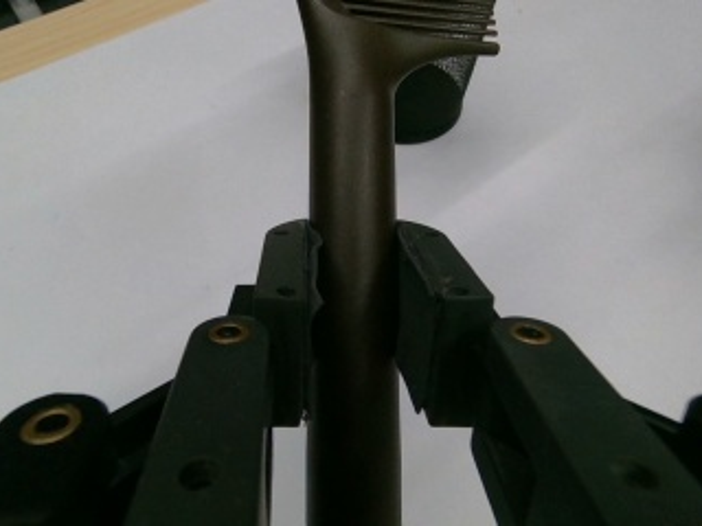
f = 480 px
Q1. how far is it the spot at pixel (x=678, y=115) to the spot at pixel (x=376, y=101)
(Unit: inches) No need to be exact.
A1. 13 inches

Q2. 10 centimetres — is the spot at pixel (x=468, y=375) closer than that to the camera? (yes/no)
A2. Yes

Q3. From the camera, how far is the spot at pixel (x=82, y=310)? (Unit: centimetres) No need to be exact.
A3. 24 centimetres

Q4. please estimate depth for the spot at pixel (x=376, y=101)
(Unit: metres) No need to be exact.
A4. 0.09 metres

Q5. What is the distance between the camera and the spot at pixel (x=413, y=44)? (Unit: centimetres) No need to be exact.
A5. 10 centimetres

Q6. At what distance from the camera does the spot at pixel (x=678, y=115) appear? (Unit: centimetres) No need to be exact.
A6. 34 centimetres

